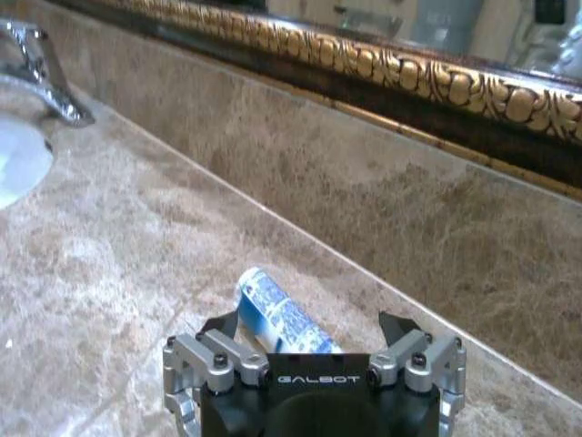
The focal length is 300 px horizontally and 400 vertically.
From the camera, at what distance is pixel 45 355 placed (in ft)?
0.802

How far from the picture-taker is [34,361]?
9.47 inches

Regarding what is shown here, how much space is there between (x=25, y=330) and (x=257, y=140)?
10.72 inches

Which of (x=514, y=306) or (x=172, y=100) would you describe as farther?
(x=172, y=100)

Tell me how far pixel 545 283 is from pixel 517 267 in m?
0.020

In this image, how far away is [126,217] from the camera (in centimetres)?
37.7

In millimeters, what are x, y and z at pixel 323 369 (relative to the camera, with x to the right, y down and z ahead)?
(14, 50, 136)

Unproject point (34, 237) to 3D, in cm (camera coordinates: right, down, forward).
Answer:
(-30.0, 1.1, 33.9)

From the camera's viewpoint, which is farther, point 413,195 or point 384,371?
point 413,195

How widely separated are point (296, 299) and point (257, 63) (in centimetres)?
20.7

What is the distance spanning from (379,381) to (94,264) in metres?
0.318

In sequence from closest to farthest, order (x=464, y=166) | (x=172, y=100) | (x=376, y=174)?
(x=464, y=166) → (x=376, y=174) → (x=172, y=100)

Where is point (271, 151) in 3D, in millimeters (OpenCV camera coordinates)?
(-27, -69, 373)

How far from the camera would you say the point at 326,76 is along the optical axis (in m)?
0.294

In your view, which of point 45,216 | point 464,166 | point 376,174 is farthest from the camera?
point 45,216

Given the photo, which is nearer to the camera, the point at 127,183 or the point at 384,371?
the point at 384,371

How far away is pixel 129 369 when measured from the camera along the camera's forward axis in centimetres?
24.2

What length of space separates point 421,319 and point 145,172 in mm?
415

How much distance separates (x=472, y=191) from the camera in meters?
0.248

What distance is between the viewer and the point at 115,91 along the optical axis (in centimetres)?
57.4

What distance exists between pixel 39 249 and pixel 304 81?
0.324 m

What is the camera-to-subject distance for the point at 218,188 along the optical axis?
17.23 inches

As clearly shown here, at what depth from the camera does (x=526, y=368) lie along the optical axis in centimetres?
26.3
